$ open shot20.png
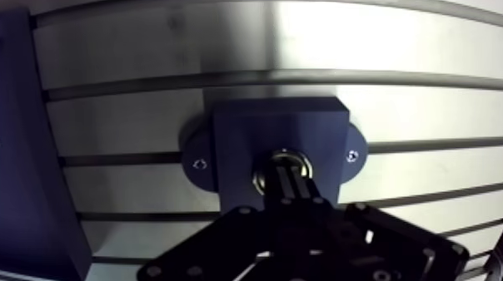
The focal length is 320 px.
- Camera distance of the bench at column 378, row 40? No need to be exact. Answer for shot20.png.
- approximately 7 inches
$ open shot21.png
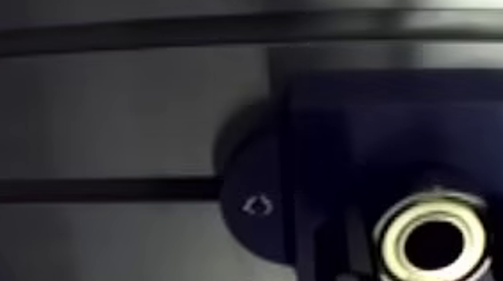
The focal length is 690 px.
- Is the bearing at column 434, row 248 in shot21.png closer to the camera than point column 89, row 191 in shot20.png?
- yes
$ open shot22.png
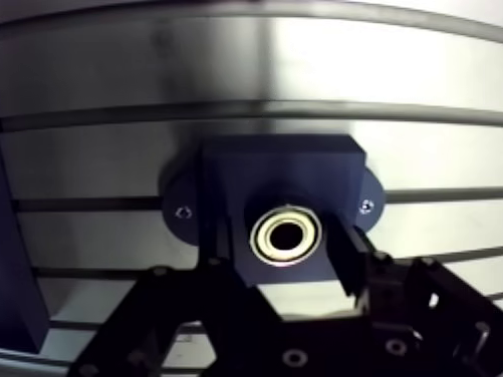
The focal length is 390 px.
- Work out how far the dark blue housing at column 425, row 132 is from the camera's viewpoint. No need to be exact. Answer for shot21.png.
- approximately 7 inches
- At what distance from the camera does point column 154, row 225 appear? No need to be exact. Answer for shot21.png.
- approximately 9 inches
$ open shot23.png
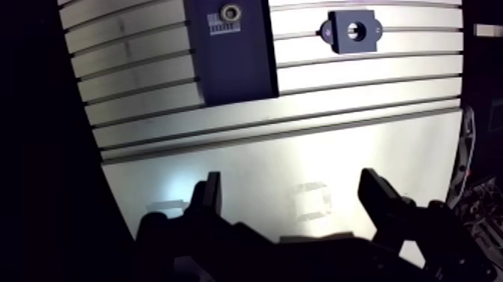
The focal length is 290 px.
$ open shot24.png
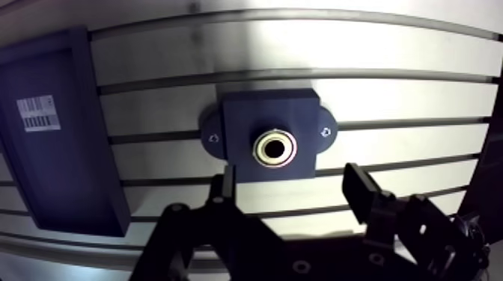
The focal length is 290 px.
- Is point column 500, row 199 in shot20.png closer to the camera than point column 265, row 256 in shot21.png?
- no
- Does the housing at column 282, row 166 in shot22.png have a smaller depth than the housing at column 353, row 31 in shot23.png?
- yes
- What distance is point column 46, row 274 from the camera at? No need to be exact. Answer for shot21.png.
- approximately 9 inches
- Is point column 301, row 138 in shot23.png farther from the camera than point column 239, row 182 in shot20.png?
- yes
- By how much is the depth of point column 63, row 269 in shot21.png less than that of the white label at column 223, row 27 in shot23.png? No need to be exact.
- 9 inches
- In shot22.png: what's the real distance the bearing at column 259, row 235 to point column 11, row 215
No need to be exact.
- approximately 6 inches
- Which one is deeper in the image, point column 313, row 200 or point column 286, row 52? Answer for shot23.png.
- point column 313, row 200
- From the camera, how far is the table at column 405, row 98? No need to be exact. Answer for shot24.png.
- approximately 9 inches
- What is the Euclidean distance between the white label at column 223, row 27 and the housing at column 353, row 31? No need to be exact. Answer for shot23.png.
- approximately 9 inches
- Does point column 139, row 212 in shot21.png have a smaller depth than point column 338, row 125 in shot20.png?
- no
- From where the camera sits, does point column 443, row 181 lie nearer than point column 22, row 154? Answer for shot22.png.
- no
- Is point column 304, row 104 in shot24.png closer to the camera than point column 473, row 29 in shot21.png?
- no
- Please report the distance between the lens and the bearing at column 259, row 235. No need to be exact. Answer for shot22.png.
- approximately 7 inches
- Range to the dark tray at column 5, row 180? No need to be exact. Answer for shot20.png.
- approximately 8 inches
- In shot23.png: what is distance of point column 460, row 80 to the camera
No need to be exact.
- approximately 19 inches
